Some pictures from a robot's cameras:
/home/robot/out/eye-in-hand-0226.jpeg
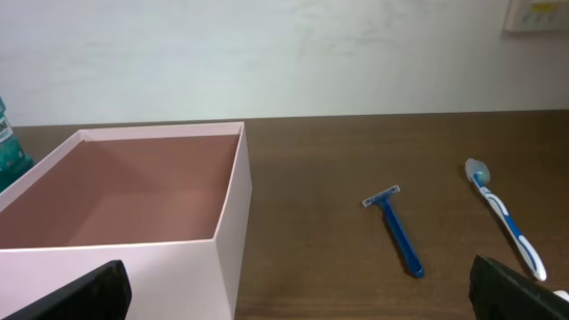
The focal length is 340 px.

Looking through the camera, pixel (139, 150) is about 397 millimetres away.
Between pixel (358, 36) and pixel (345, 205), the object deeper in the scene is pixel (358, 36).
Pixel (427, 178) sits 432 millimetres from the camera.
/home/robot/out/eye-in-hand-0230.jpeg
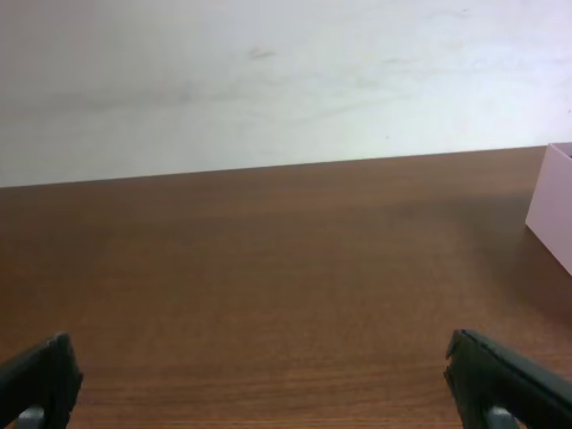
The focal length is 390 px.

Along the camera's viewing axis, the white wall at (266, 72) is 566 millimetres out.
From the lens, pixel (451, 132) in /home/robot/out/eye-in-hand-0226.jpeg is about 545 millimetres away.
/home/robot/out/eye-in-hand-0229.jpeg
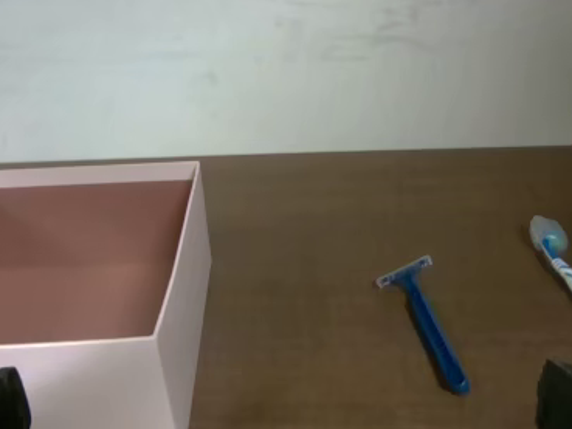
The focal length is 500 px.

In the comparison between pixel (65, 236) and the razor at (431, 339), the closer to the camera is the razor at (431, 339).
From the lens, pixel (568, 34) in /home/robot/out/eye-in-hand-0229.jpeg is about 565 millimetres away.
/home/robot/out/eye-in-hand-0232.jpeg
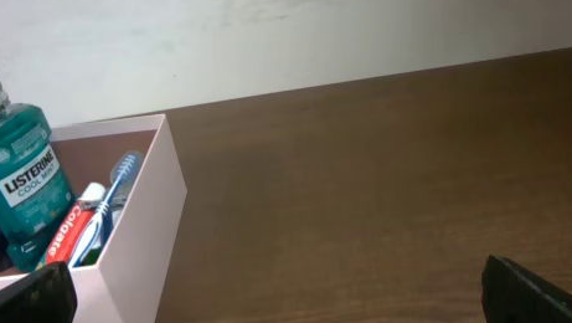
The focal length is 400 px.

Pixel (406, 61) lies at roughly 634 millimetres from the camera.
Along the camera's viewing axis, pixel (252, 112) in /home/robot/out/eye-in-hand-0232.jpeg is 575 millimetres out.
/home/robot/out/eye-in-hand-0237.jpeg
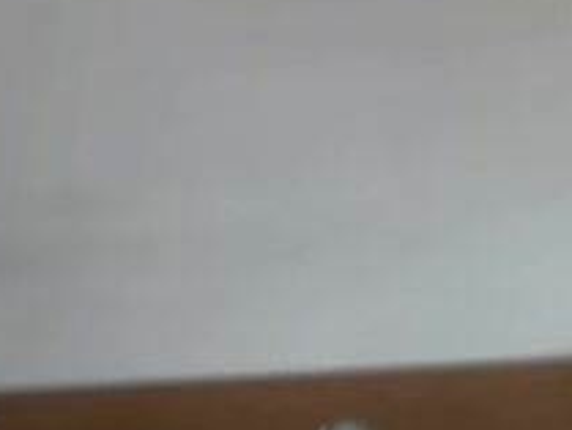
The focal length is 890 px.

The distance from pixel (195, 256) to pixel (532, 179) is 251 millimetres.
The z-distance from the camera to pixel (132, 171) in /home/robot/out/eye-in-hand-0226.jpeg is 415 millimetres.
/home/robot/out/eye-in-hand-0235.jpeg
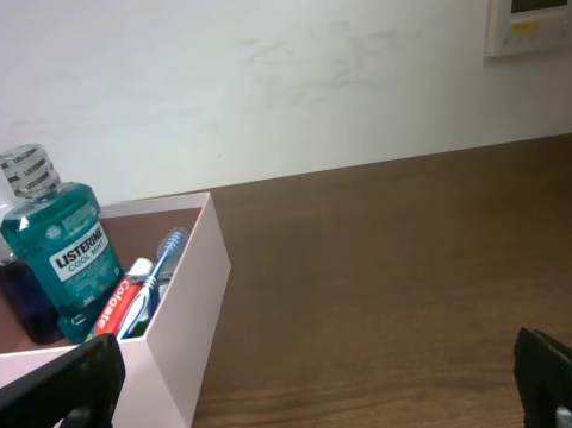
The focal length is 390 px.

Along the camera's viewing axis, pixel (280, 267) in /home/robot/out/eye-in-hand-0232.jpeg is 329 millimetres out.
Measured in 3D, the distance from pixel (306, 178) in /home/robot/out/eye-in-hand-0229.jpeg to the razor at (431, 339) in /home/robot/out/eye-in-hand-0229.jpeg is 274 millimetres.
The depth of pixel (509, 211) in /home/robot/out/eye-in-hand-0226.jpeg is 367 millimetres.
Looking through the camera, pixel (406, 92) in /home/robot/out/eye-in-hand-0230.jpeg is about 581 millimetres away.
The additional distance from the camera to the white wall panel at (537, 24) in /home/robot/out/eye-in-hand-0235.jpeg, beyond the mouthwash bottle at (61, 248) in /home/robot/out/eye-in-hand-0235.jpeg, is 207 millimetres.
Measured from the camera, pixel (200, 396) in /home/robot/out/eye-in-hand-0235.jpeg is 294 millimetres away.
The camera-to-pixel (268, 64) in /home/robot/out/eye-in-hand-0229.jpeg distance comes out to 577 millimetres.
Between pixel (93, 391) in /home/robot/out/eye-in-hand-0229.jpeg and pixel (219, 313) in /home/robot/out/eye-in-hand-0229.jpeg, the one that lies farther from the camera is pixel (219, 313) in /home/robot/out/eye-in-hand-0229.jpeg.
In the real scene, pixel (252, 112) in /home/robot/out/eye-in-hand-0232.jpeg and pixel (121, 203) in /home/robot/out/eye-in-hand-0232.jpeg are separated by 260 millimetres, point to point.
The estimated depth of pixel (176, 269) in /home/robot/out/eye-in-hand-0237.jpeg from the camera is 657 millimetres.
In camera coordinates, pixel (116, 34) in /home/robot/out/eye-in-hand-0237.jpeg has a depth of 543 millimetres.
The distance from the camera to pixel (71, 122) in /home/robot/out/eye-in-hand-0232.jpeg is 617 millimetres.
